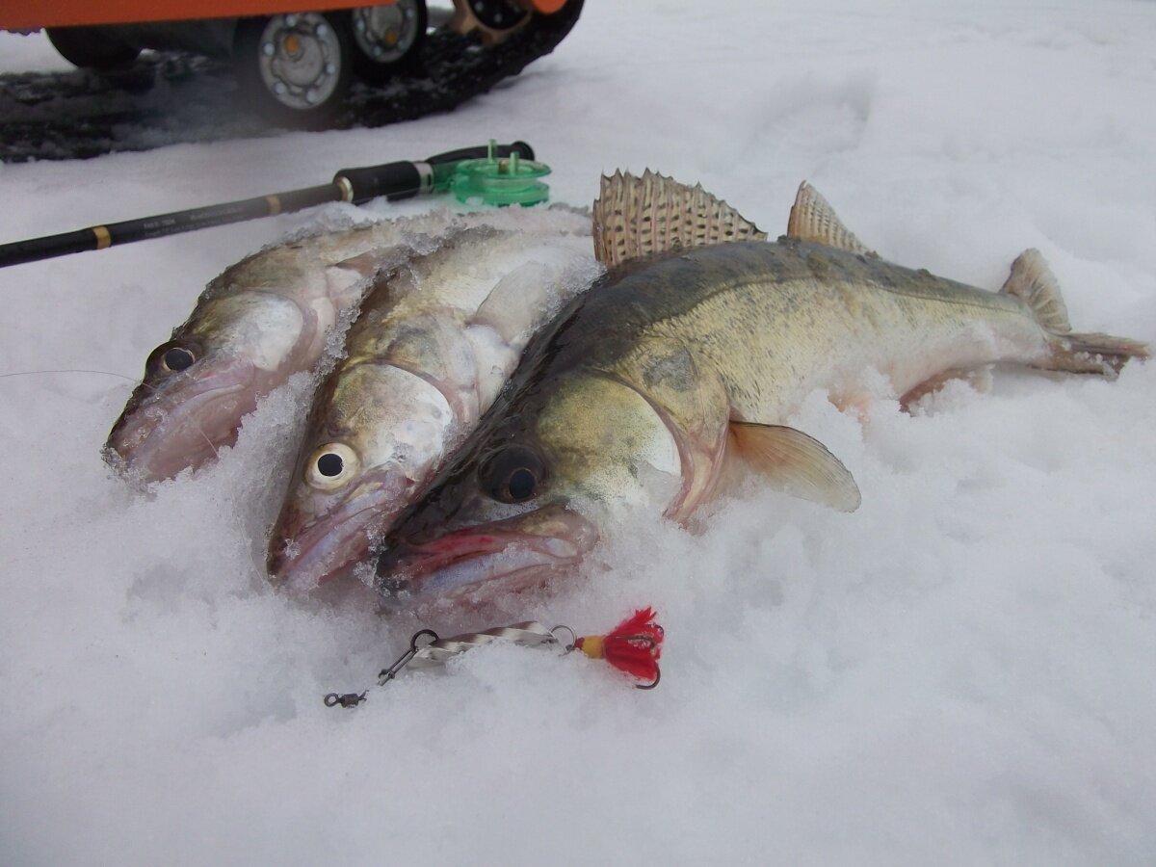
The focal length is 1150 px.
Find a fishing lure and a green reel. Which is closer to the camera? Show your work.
Fishing lure: pixel (533, 634), depth: about 37.5 cm
Green reel: pixel (501, 180), depth: about 72.7 cm
Comparison: 37.5 < 72.7
Answer: fishing lure
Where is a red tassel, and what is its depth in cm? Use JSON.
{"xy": [629, 646], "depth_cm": 36.9}
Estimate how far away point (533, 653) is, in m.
0.38
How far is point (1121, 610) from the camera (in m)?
0.41
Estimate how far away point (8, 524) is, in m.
0.45
